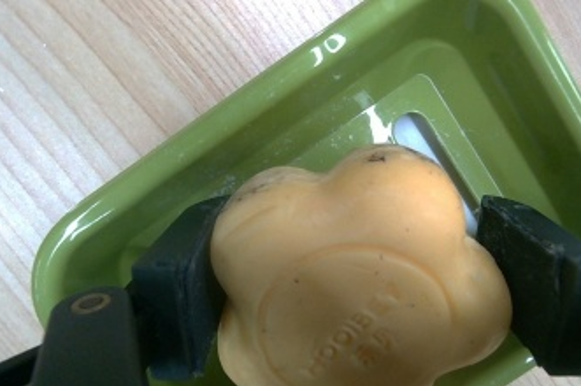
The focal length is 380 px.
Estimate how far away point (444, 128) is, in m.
0.11
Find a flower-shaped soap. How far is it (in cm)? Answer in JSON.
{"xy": [367, 309], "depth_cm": 6.2}
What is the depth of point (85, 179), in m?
0.12
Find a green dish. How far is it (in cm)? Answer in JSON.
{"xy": [444, 62], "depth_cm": 10.1}
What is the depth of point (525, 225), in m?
0.08
